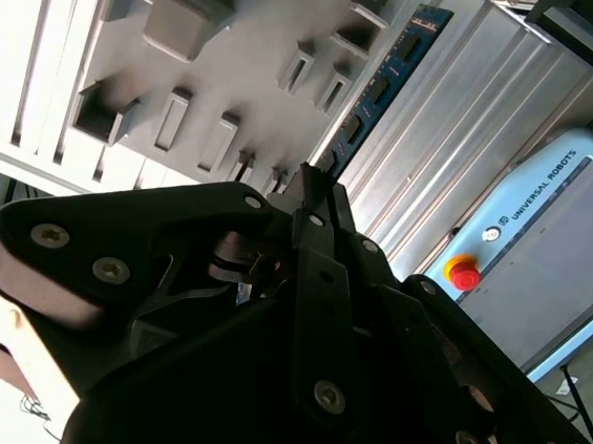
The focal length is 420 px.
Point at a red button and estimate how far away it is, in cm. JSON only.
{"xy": [465, 277], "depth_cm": 41.8}
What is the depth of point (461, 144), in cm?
39.9
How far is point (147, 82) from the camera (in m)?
0.362
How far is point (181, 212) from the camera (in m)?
0.102
